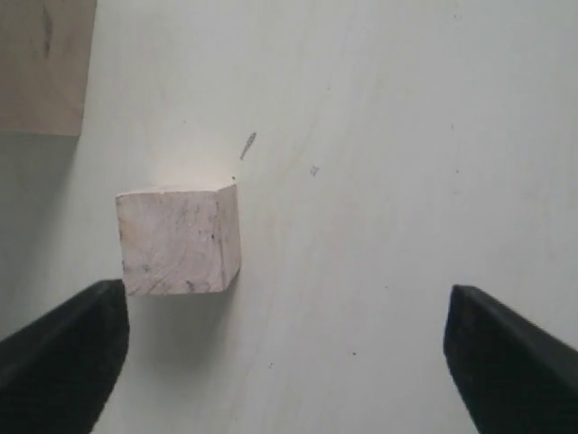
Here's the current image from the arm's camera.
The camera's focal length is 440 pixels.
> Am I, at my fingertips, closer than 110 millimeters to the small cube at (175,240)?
Yes.
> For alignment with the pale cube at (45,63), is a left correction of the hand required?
Yes.
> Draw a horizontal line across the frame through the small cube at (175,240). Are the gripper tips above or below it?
Below.
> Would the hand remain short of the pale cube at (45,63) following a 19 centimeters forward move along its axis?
No.
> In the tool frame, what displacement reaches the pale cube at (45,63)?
95 millimeters left, 59 millimeters up, 79 millimeters forward.
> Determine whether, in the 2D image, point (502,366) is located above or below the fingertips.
Below.
